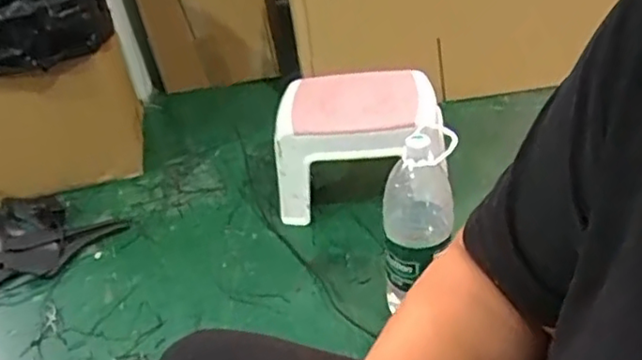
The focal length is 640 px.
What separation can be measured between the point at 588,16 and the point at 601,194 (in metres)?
1.274

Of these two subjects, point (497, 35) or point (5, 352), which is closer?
point (5, 352)

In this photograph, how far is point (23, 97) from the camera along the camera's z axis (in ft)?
3.969

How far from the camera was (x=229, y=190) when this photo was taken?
131.9cm

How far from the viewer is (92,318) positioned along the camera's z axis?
1.083 m

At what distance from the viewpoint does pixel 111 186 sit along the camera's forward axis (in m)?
1.358

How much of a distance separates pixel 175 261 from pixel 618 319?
39.57 inches

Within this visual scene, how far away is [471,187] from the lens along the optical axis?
4.764ft

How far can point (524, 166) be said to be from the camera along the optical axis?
342mm

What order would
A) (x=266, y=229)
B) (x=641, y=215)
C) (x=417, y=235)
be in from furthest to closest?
(x=266, y=229) → (x=417, y=235) → (x=641, y=215)

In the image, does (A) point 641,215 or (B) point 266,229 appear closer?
(A) point 641,215

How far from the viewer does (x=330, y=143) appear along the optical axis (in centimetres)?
112.0

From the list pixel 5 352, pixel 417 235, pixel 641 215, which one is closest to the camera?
pixel 641 215

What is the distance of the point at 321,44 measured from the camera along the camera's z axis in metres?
1.414

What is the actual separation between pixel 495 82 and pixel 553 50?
0.148m

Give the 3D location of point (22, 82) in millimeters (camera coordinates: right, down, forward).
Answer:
(-556, -182, 1185)

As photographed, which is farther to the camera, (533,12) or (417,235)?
(533,12)

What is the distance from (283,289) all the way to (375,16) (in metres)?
0.652

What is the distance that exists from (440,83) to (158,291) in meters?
0.749

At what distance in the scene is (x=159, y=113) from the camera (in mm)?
1612

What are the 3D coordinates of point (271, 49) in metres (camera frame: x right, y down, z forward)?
(-0.120, -0.320, 1.555)

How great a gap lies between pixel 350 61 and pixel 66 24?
57.7 centimetres

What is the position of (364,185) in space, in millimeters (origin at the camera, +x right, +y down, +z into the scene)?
(94, 11, 1368)
